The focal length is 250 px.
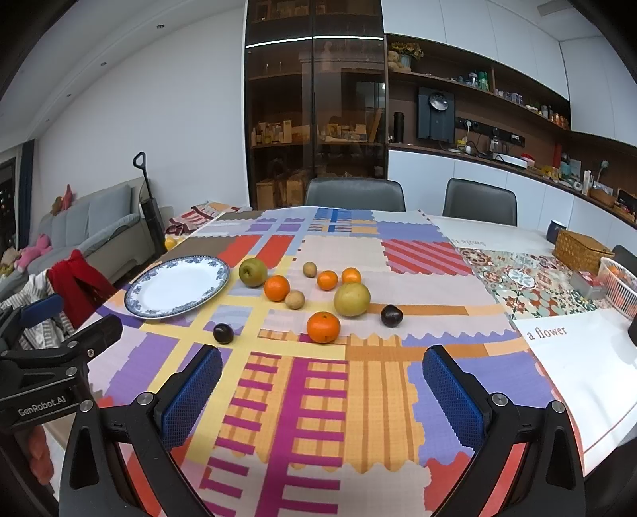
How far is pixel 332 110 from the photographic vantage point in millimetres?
1306

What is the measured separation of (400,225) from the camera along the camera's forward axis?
68.9 cm

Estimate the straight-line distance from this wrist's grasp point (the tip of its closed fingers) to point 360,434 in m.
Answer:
0.13

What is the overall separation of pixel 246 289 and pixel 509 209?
109.9 cm

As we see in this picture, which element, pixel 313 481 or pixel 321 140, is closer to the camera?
pixel 313 481

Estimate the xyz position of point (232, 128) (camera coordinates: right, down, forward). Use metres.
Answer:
(-0.664, -1.077, 1.491)

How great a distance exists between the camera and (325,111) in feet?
4.23

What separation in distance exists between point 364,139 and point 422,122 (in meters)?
0.48

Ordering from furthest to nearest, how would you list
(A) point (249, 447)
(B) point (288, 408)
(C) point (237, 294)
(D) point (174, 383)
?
(C) point (237, 294), (B) point (288, 408), (A) point (249, 447), (D) point (174, 383)

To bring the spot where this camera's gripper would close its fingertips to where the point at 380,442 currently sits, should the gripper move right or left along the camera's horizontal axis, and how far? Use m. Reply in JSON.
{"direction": "right", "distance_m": 0.052}

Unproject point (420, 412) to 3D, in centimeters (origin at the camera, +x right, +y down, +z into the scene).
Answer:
(9.8, 13.9, 20.4)

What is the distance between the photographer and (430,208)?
1.26m

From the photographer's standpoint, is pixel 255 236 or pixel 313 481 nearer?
pixel 313 481

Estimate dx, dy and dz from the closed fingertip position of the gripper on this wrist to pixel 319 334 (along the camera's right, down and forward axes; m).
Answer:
(-0.005, 0.035, 0.156)

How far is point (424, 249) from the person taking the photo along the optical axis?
54.3cm

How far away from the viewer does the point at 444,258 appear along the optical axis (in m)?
0.50

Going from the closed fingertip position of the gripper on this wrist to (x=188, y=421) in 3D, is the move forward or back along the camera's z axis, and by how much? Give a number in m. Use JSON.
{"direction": "back", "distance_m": 0.060}

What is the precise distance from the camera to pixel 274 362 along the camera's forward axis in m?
0.27

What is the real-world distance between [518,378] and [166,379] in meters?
0.43

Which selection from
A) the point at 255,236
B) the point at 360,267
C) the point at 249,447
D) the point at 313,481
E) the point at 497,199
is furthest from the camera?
the point at 497,199

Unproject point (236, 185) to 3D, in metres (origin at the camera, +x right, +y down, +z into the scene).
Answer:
(-0.657, -0.681, 1.707)

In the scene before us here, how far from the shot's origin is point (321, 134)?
4.195 feet

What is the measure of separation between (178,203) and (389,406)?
2.19m

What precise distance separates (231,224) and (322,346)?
576 mm

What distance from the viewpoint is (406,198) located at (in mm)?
1256

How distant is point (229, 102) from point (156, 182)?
3.153 feet
